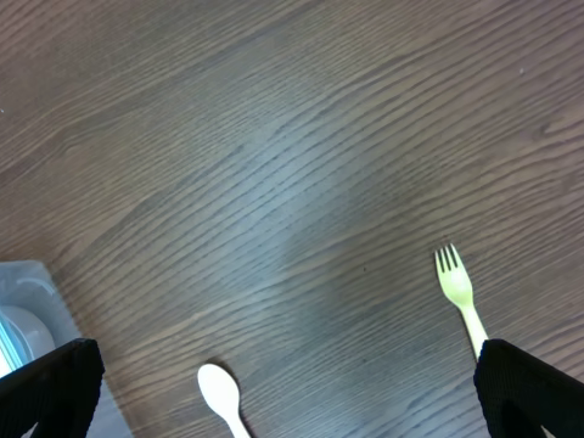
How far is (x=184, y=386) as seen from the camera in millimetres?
378

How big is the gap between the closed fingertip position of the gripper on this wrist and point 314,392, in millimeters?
305

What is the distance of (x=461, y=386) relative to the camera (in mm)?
363

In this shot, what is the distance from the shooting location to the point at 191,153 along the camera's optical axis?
0.374m

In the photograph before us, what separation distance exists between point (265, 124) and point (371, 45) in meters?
0.121

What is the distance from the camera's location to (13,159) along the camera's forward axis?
38.5 centimetres

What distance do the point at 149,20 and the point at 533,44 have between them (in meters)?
0.355

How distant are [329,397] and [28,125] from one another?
1.295 feet

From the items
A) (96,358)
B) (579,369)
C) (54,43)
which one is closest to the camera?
(96,358)

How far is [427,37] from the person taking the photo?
0.358 metres

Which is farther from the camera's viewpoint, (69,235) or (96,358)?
(69,235)

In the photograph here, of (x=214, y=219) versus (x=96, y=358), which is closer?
(x=96, y=358)

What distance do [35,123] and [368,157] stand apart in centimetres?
32.7

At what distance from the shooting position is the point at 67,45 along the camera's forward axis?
1.245ft

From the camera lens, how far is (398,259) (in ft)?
1.193

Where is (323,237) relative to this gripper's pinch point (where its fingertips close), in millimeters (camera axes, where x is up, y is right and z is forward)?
(17, 31, 273)

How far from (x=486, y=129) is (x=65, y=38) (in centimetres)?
41.0

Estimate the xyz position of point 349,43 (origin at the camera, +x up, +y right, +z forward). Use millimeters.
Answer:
(162, 53, 363)

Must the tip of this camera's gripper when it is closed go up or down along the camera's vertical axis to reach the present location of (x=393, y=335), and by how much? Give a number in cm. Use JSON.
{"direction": "down", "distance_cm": 7.2}

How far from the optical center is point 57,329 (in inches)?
14.87

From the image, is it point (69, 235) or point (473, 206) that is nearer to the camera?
point (473, 206)

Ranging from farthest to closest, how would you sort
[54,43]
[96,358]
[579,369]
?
[54,43], [579,369], [96,358]

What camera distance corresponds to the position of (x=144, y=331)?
1.246 ft

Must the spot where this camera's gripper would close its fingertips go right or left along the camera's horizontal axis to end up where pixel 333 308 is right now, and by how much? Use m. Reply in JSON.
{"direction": "right", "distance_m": 0.041}

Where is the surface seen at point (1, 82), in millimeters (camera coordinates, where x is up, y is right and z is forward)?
(137, -291, 384)

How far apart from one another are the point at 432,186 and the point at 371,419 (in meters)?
0.222

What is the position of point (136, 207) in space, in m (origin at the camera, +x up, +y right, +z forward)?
(0.011, -0.150, 0.378)
